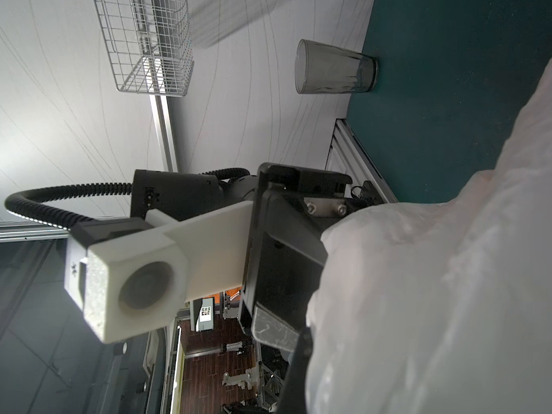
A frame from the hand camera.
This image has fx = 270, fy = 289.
| measured depth of point (394, 187) | 43.0 cm |
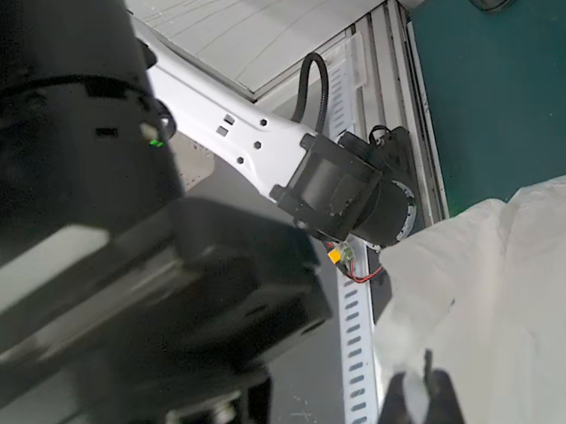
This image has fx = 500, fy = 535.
| measured depth of point (564, 120) | 42.6 cm |
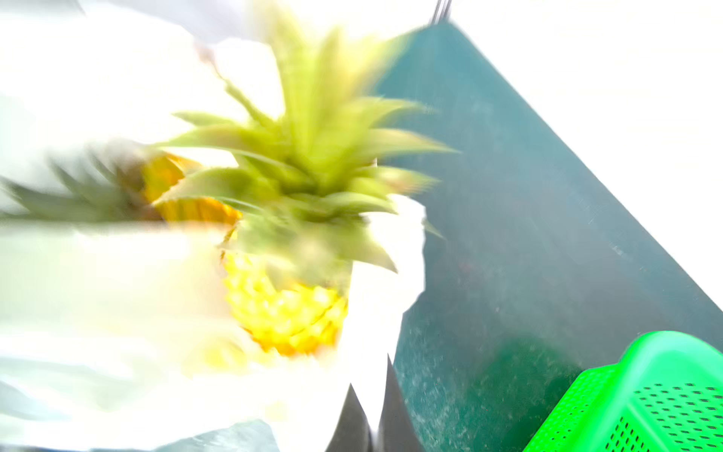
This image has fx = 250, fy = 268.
| measured depth of point (623, 125) | 39.6 cm |
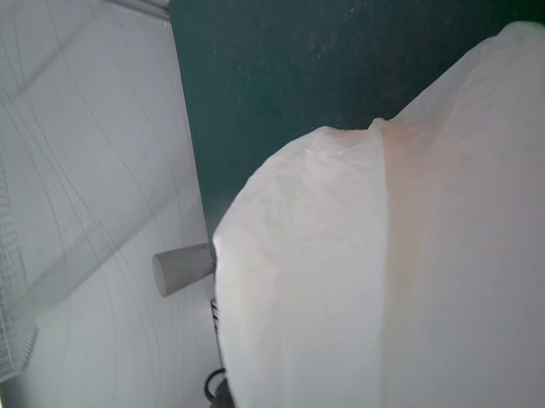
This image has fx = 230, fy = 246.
| measured depth of point (190, 87) | 56.8 cm |
